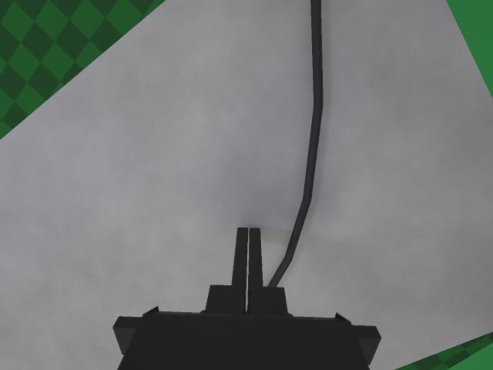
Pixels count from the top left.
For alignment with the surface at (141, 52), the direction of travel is left.
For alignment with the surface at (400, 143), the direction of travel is right.
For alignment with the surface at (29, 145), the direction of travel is left.
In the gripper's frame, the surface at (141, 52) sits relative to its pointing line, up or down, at 12.6 cm up.
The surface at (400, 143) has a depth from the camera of 15.9 cm.
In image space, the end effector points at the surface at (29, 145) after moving up.
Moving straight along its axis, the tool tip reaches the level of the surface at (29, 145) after 3.1 cm.
